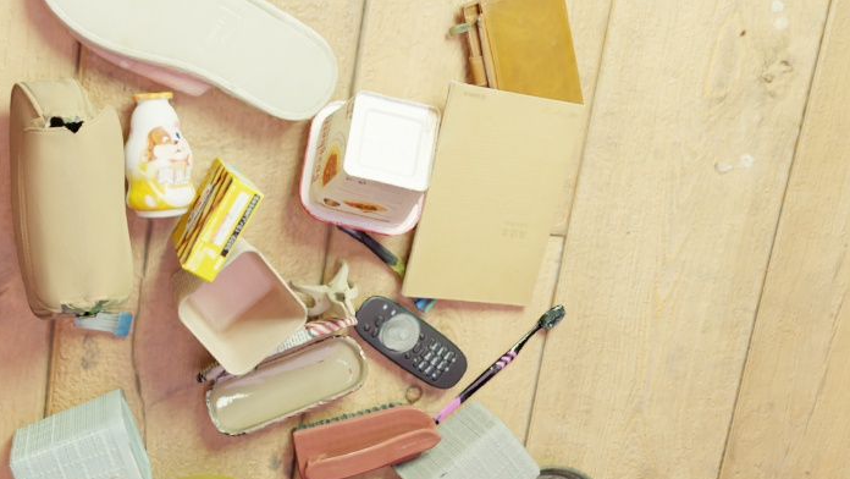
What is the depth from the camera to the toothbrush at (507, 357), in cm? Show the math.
Edge pixels: (433, 419), (564, 307)
Actual size parallel to the image plane ~ 17.9 cm
Size in pixels = sqrt((564 - 433)**2 + (419 - 307)**2) = 172 px
Focal length ~ 1120 px
Distance from the camera = focal length * actual size / size in pixels = 1120 * 17.9 / 172 = 116.6 cm
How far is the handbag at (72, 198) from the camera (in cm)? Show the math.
Edge pixels: (60, 79), (80, 316)
Actual size parallel to the image plane ~ 20.1 cm
Size in pixels = sqrt((80 - 60)**2 + (316 - 79)**2) = 238 px
Distance from the camera = focal length * actual size / size in pixels = 1120 * 20.1 / 238 = 94.6 cm
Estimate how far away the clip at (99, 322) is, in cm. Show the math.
Edge pixels: (73, 324), (132, 324)
Actual size parallel to the image plane ~ 5.5 cm
Size in pixels = 132 - 73 = 59 px
Distance from the camera = focal length * actual size / size in pixels = 1120 * 5.5 / 59 = 104.4 cm
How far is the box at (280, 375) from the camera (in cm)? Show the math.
Edge pixels: (212, 424), (357, 343)
Actual size parallel to the image plane ~ 15.8 cm
Size in pixels = sqrt((357 - 212)**2 + (424 - 343)**2) = 166 px
Distance from the camera = focal length * actual size / size in pixels = 1120 * 15.8 / 166 = 106.6 cm
